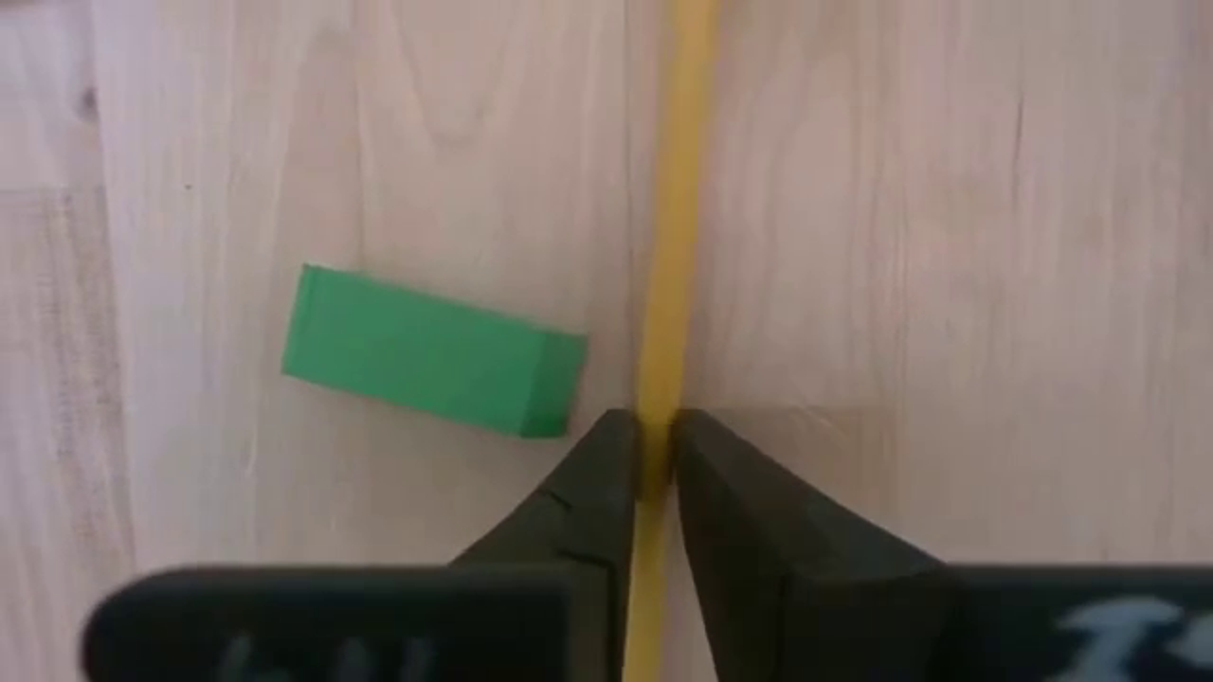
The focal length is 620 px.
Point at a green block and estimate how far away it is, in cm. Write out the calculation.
Location: (457, 360)
Edges: (291, 317), (575, 392)
Apparent span = √((575 − 291)² + (392 − 317)²) = 294 px
Real span ≈ 4.8 cm
Distance = focal length × real span ÷ apparent span = 620 × 4.8 ÷ 294 = 10.1 cm
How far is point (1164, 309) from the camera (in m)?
0.100
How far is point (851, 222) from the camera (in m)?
0.098
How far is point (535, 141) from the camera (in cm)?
10.1
